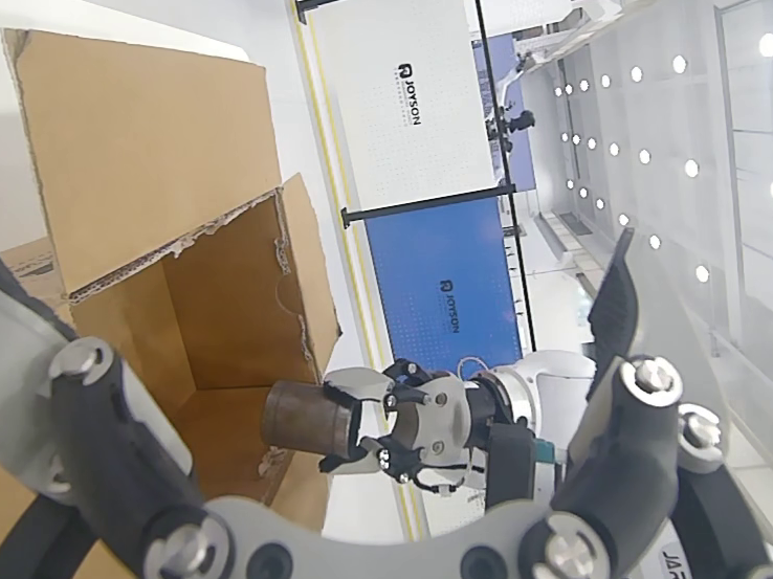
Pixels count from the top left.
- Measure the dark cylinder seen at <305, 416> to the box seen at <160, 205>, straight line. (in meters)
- It's about 0.192 m.
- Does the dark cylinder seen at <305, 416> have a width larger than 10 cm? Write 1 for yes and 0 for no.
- 0
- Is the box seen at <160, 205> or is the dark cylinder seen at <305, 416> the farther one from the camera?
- My answer is the dark cylinder.
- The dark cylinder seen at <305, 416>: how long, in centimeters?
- That's around 7.2 cm.
